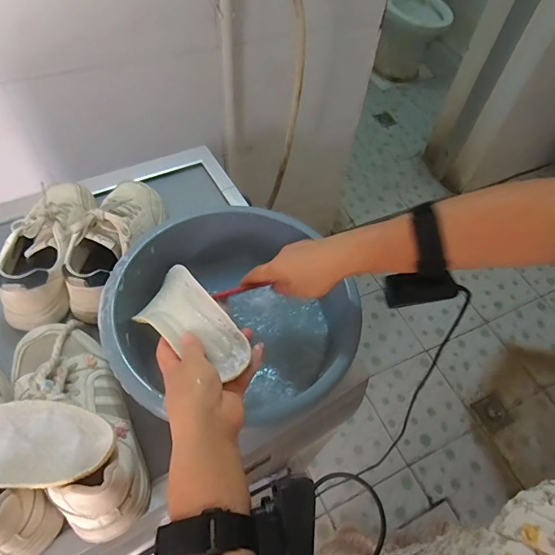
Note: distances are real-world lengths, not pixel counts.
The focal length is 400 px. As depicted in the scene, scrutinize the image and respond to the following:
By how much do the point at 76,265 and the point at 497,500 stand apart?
1.408 metres

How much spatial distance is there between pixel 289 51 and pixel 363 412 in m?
1.154

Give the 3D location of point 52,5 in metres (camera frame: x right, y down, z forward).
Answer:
(-0.427, -0.515, 0.756)

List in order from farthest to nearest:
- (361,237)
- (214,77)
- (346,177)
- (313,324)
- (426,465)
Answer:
(346,177)
(426,465)
(214,77)
(313,324)
(361,237)

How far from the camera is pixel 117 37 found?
2.793 ft

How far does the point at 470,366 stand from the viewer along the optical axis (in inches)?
60.99

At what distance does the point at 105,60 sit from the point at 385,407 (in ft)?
4.345

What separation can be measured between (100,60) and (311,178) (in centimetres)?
78.8

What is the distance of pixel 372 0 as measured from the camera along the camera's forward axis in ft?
3.176

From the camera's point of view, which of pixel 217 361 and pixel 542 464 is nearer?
pixel 217 361

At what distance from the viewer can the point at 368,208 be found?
210.9 cm

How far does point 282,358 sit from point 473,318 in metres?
1.460

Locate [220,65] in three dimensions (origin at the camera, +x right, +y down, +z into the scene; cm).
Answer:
(-13.7, -51.0, 96.1)

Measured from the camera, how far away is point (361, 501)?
3.926ft

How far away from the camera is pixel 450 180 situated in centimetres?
245.8

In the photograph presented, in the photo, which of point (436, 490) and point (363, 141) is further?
point (363, 141)

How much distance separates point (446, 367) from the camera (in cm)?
154.9

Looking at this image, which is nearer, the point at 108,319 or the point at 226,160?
the point at 108,319

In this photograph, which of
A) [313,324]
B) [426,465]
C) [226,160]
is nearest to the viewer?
[313,324]

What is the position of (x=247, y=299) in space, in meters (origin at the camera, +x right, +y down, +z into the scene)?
(-0.042, 0.032, 0.563)

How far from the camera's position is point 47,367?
45.5 centimetres

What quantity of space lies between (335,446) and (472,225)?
3.772ft

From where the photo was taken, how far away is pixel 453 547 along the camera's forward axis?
35.4 cm
